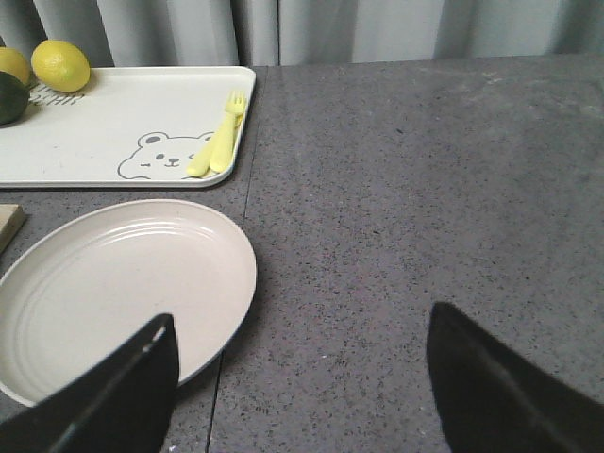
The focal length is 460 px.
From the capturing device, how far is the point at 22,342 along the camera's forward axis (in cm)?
33.9

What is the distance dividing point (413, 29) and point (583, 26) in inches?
9.68

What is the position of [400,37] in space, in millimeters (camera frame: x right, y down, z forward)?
(147, -258, 677)

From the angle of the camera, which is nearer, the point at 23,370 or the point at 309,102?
the point at 23,370

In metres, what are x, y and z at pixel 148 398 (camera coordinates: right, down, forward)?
(-0.030, 0.036, 0.093)

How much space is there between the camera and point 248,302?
329 mm

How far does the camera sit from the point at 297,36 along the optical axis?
0.67 m

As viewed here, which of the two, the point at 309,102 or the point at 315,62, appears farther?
the point at 315,62

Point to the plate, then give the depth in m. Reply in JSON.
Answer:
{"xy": [114, 293], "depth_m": 0.376}

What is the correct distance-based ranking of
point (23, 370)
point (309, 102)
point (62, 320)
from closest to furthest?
point (23, 370) < point (62, 320) < point (309, 102)

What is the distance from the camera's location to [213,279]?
37.9 cm

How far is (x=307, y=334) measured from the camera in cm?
33.9

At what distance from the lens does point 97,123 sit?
22.82 inches

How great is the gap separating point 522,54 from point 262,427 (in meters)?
0.65

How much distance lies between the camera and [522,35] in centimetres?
67.3

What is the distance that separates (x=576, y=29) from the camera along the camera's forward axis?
675 millimetres

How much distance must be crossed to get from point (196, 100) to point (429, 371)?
558mm
